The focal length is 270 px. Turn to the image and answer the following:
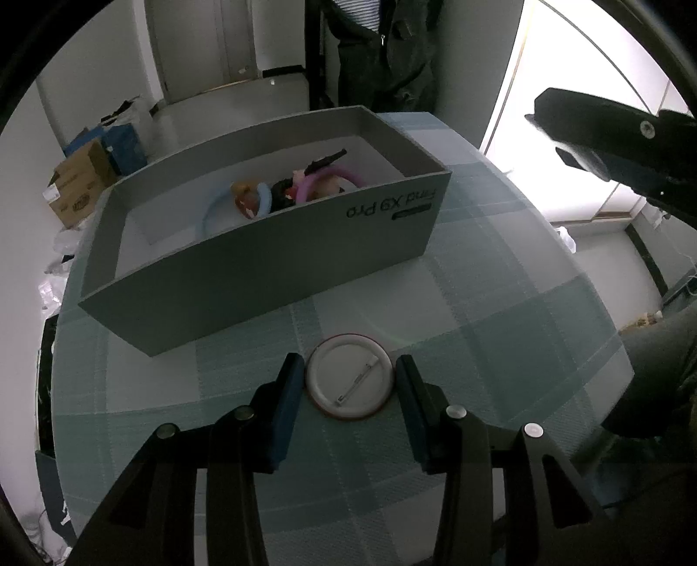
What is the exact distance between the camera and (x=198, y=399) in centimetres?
11.3

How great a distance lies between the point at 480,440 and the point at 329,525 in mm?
79

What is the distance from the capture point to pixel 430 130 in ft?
0.850

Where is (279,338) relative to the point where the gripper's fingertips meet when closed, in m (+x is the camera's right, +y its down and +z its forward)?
(-0.035, -0.014, 0.002)

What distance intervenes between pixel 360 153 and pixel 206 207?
0.387 feet

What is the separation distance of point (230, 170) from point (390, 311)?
0.453ft

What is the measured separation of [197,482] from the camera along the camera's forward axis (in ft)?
0.299

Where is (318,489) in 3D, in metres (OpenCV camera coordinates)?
(-0.013, 0.085, 0.096)

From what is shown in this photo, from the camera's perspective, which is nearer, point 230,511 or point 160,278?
point 230,511

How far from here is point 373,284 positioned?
0.150 m

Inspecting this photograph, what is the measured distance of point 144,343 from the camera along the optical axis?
0.362ft

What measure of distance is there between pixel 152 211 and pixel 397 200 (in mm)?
161

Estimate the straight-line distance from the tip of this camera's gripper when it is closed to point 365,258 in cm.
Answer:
5.6

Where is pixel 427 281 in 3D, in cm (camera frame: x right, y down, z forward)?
(4.6, -0.9, 15.3)

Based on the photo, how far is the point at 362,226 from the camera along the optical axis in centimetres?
11.6

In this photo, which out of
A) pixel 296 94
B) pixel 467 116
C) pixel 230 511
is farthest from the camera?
pixel 296 94

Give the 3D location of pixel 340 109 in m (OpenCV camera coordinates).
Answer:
(-0.005, -0.126, 0.149)

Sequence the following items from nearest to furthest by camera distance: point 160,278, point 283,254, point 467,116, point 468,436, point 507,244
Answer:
1. point 468,436
2. point 160,278
3. point 283,254
4. point 507,244
5. point 467,116

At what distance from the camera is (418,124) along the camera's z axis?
26.7cm

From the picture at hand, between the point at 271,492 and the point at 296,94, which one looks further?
the point at 296,94

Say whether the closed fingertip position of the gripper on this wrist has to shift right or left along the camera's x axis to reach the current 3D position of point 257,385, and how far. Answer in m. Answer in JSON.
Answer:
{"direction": "left", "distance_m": 0.043}

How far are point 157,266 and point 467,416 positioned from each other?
119 mm

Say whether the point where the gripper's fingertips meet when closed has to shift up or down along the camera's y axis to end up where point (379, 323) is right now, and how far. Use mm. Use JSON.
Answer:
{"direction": "up", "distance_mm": 21}

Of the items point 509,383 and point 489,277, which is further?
point 489,277

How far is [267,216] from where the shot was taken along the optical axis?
0.295 feet

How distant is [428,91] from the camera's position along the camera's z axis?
14.66 inches

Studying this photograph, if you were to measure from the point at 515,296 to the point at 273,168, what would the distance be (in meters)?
0.184
